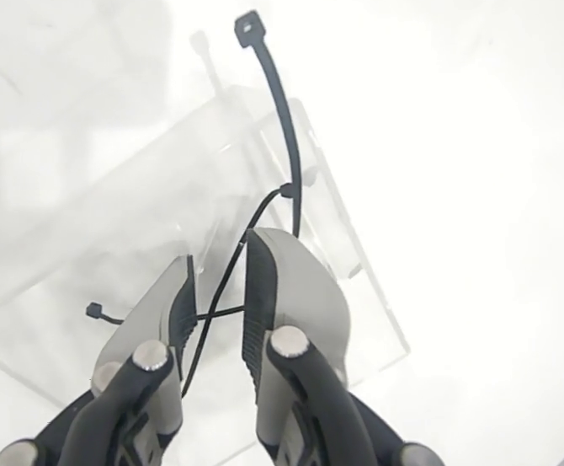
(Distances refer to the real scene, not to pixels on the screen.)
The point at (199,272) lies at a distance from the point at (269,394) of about 7.0 centimeters.
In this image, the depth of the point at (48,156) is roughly 10.3 centimeters.
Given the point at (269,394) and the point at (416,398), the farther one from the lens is the point at (416,398).
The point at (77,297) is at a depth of 12.5 centimeters.
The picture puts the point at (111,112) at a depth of 10.5 centimeters.
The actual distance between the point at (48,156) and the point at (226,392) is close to 12.9 centimeters.
